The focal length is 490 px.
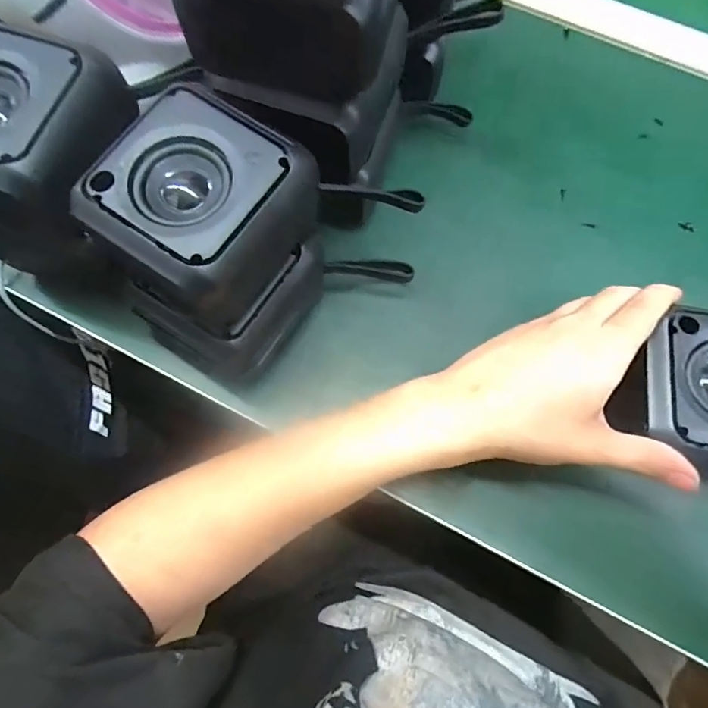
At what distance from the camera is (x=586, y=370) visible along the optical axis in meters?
0.24

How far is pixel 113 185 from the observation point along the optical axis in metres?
0.22

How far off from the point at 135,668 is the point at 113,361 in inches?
12.69

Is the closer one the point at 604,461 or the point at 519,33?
the point at 604,461

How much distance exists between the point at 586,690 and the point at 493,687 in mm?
116

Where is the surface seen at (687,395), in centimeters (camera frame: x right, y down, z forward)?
(17.1, 2.1, 25.1)

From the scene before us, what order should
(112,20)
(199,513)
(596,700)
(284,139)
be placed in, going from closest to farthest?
(284,139) < (199,513) < (112,20) < (596,700)

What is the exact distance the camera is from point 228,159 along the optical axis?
221 mm

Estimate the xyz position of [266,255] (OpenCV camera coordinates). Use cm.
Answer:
(-4.4, -5.0, 24.4)

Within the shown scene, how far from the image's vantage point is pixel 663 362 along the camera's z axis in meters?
0.26

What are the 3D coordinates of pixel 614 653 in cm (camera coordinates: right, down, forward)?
(22.2, 25.5, 41.6)

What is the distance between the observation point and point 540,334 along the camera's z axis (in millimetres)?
250

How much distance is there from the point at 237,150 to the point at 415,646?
0.32m

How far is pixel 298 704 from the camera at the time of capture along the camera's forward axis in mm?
259

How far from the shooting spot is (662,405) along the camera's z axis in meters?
0.25

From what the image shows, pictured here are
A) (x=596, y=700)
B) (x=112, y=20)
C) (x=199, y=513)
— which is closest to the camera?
(x=199, y=513)

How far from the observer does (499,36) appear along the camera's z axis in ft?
1.28

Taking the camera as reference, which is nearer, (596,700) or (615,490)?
(615,490)

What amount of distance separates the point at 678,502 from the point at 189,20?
36.5 centimetres

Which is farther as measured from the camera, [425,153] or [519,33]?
[519,33]

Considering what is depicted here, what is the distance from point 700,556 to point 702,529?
0.055ft

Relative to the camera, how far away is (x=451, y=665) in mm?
320

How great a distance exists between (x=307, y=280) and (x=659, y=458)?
0.684ft
